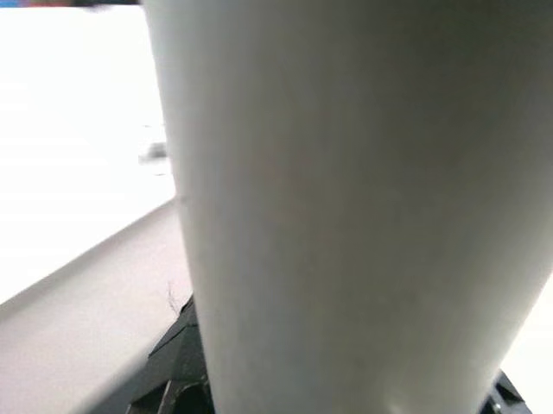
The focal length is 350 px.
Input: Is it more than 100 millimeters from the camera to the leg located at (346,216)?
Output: Nope
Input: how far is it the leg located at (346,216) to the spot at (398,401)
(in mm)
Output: Approximately 40 millimeters
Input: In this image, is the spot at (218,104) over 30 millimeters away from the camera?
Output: Yep
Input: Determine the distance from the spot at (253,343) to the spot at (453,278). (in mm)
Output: Approximately 34 millimeters
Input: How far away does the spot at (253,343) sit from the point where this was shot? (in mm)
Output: Approximately 61 millimeters
